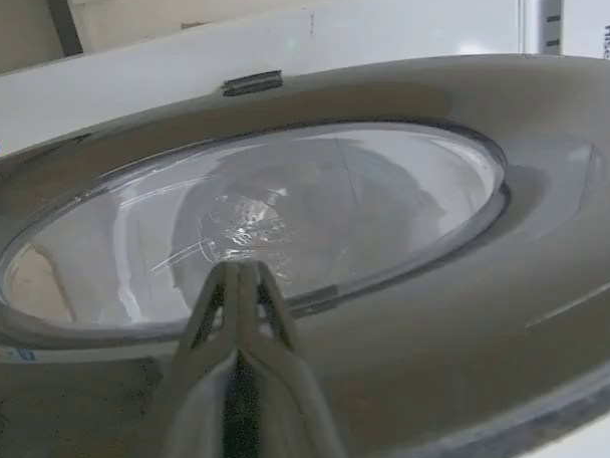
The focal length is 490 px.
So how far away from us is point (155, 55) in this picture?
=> Roughly 525 mm.
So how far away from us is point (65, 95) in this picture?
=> About 550 mm from the camera.
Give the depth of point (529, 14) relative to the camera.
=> Maybe 498 mm.
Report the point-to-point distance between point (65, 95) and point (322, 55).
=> I get 300 mm.
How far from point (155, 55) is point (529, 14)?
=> Straight line: 378 mm.
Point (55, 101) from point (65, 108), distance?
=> It's about 15 mm.
